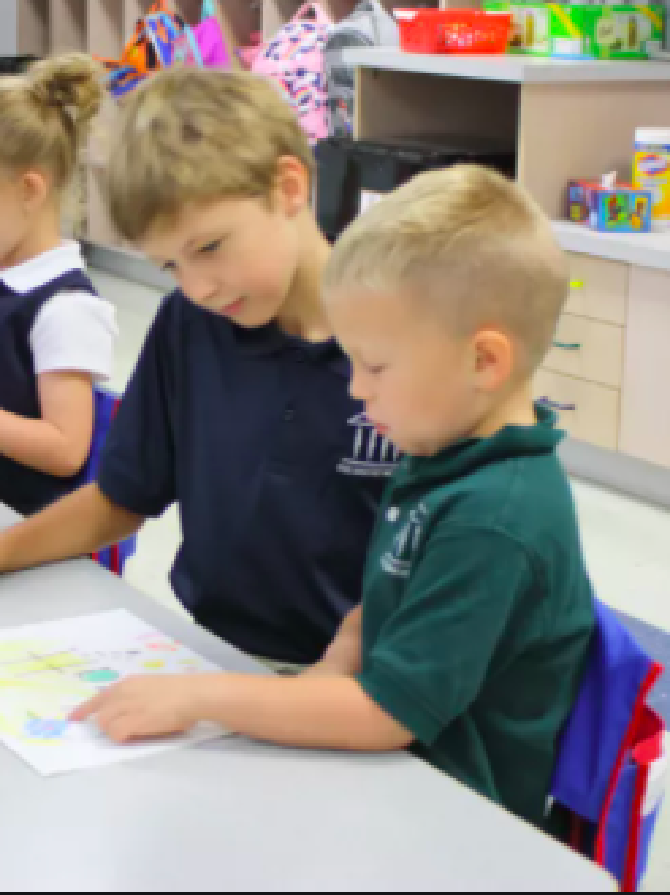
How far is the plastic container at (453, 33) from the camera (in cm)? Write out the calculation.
Endpoints: (397, 28), (511, 30)
Physical span ≈ 28.4 cm
Apparent span = √((511 − 397)² + (30 − 28)²) = 114 px
Focal length ≈ 1650 px
Depth = focal length × physical span / apparent span = 1650 × 28.4 / 114 = 411.1 cm
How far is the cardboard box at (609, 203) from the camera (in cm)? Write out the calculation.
Endpoints: (566, 201), (651, 213)
Physical span ≈ 18.9 cm
Apparent span = √((651 − 566)² + (213 − 201)²) = 86 px
Depth = focal length × physical span / apparent span = 1650 × 18.9 / 86 = 362.6 cm
